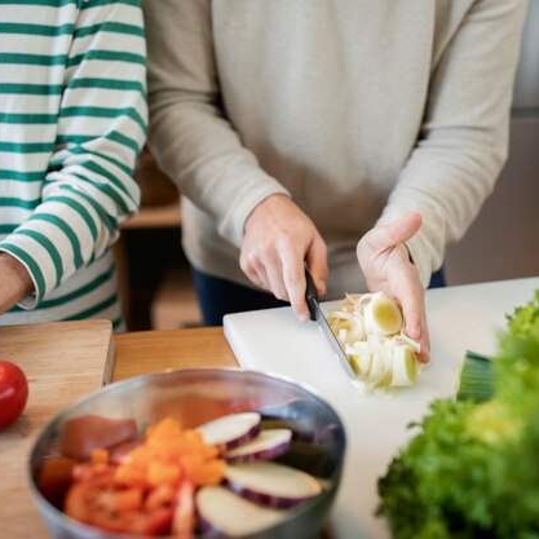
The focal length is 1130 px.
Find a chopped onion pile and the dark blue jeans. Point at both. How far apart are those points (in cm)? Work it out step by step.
Chopped onion pile: at (376, 341), depth ≈ 112.1 cm
Dark blue jeans: at (244, 296), depth ≈ 150.5 cm
Offset across the image ≈ 15.6 cm
Depth offset = 150.5 - 112.1 = 38.4 cm
Distance = √(offset across the image² + depth offset²) = √(15.6² + 38.4²) = 41.4 cm
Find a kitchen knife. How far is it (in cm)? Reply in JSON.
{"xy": [326, 326], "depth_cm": 116.3}
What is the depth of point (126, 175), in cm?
128.7
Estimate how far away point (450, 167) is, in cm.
136.5
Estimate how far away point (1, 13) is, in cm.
122.6
